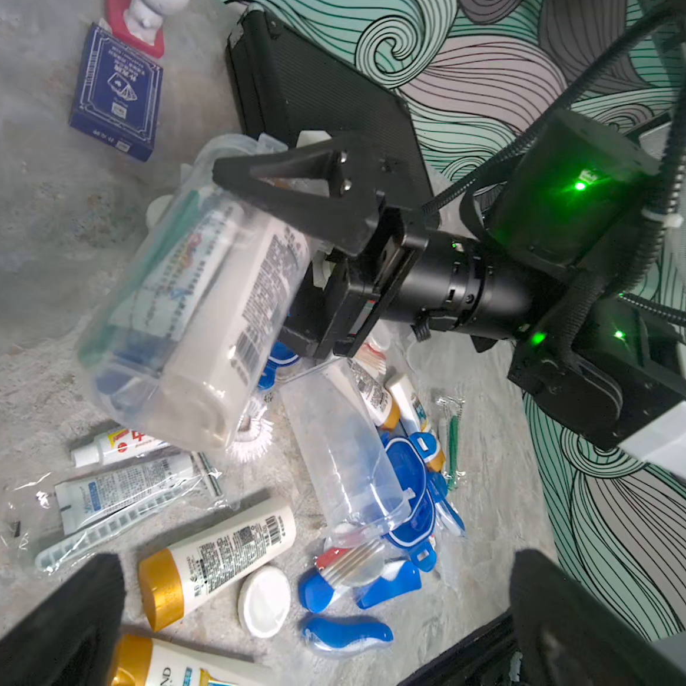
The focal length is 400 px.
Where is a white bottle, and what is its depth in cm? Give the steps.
Position in the image: (211, 559)
Opposite edges: (142, 599), (293, 517)
Span in pixels = √((293 − 142)² + (599 − 517)²) = 172 px
Actual span ≈ 12.0 cm
Distance = focal length × actual span ÷ span in pixels = 400 × 12.0 ÷ 172 = 27.9 cm
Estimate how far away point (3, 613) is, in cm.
21.7
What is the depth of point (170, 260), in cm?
16.5
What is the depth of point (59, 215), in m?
0.285
